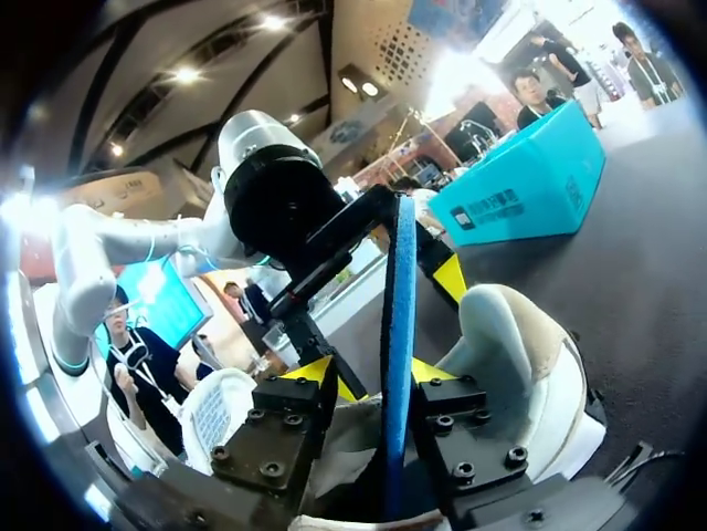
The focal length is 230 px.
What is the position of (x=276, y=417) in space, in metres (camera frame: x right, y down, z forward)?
(-0.032, 0.050, 0.064)

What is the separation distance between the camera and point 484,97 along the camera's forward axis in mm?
4043

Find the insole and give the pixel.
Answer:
[398, 300]

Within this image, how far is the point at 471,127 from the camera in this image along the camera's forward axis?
4.679m

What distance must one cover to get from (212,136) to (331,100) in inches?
140.55

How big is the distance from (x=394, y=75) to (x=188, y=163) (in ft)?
19.296

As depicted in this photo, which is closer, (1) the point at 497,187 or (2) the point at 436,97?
(1) the point at 497,187

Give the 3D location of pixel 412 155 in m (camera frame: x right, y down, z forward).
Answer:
(1.194, -3.238, 5.825)

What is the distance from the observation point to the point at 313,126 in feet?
18.739

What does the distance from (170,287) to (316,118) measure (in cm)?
653.0

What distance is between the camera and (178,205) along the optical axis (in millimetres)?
3642

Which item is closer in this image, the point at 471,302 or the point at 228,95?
the point at 471,302

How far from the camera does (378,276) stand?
49.42 inches

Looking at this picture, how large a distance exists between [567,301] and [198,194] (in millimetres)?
6279

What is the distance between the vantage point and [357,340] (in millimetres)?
533

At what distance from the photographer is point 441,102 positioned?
15.008ft

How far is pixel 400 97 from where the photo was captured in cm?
489.1

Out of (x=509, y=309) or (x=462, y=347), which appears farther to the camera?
(x=462, y=347)
